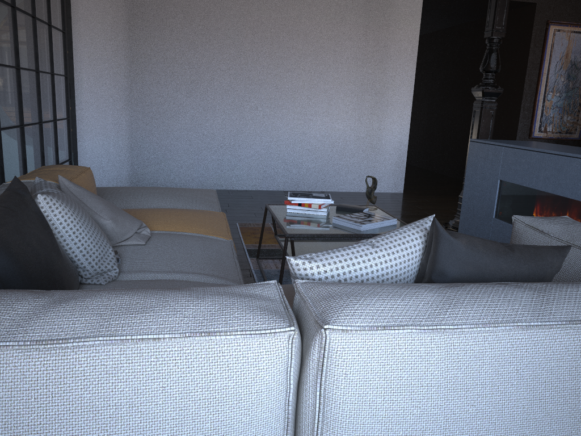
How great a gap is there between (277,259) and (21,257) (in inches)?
83.5

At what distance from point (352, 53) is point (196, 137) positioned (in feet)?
6.88

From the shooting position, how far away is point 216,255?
7.27 ft

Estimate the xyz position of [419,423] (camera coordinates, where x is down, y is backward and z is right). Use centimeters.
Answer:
(40, -100, 26)

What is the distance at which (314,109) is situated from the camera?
6.05 metres

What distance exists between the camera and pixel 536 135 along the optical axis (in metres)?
6.61

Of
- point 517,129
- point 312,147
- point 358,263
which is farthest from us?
point 517,129

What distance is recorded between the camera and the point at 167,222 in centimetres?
263

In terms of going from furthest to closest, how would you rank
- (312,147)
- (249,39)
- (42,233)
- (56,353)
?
(312,147) → (249,39) → (42,233) → (56,353)

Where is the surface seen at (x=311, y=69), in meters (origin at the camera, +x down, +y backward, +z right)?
(-1.79, -5.93, 0.24)

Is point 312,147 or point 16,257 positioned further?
point 312,147

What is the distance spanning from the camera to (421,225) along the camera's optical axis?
141 centimetres

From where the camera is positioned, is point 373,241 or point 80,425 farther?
point 373,241

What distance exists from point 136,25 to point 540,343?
5.49 m

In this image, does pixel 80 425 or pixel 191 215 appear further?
pixel 191 215

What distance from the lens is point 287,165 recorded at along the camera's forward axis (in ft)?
20.2

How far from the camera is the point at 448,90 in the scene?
8.41 meters

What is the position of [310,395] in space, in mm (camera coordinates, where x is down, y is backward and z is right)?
(348, -1006, 39)

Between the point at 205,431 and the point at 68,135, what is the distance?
434cm

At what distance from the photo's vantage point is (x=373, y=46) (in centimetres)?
600

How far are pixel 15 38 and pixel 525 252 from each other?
332 centimetres

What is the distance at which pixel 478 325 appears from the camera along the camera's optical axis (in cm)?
103

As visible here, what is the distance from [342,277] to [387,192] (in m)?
5.37
